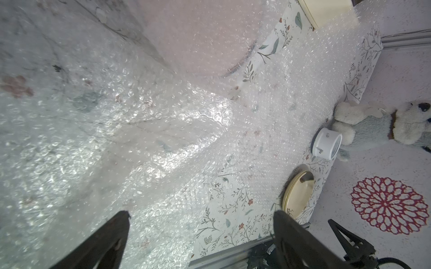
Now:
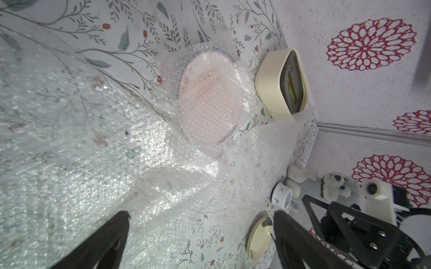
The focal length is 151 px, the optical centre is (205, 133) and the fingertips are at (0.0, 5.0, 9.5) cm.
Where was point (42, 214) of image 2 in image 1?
out of view
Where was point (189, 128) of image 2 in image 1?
[170, 47]
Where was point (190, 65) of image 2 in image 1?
out of view
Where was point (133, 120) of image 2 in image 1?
[61, 43]
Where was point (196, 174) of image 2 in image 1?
[197, 125]
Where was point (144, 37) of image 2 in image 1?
out of view
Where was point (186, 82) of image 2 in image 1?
out of view
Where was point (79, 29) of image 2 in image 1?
out of view
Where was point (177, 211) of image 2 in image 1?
[181, 179]
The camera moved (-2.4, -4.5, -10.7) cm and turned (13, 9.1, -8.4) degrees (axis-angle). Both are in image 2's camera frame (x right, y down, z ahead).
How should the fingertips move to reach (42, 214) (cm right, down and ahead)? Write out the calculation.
Match in image 1: out of view, so can't triangulate
Depth by eye ~ 18.7 cm
Right of the camera ~ -20.3 cm
Down from the camera ~ 9.5 cm
From the fingertips = (right, down, depth) - fingertips = (-20.3, 9.5, 18.7) - (0.0, 5.0, 9.5) = (-20.3, 4.5, 9.2) cm
Between the fingers? no
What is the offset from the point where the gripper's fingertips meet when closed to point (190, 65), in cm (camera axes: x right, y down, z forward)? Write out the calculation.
Match in image 1: out of view, so can't triangulate
Depth by eye ~ 27.0 cm
Right of the camera ~ -2.6 cm
Down from the camera ~ -11.5 cm
From the fingertips = (right, down, depth) - fingertips = (-2.6, -11.5, 27.0) - (0.0, 5.0, 9.5) = (-2.6, -16.5, 17.5) cm
Between the fingers? no
